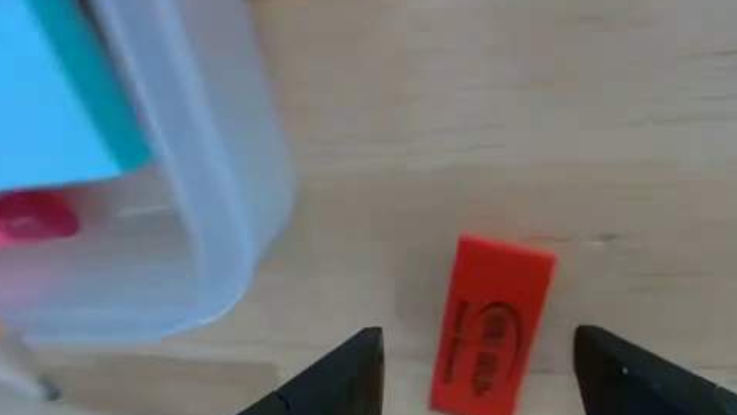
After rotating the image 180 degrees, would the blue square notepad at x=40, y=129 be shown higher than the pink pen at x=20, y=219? No.
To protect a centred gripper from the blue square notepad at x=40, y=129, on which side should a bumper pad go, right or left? Left.
